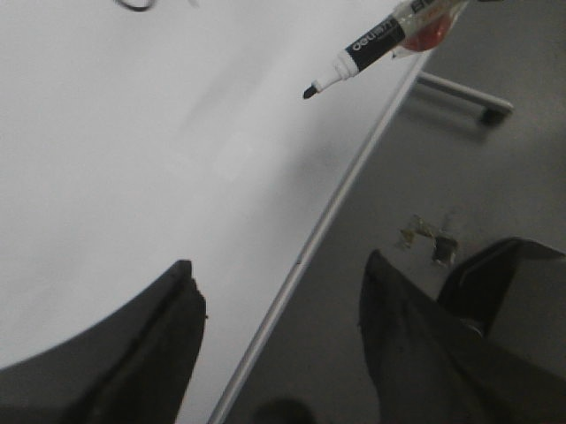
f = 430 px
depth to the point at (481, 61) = 48.2 inches
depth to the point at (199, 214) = 13.8 inches
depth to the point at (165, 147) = 12.6 inches
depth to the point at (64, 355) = 2.8 inches
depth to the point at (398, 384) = 3.6 inches
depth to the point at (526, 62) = 47.1 inches
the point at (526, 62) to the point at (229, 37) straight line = 44.8 inches
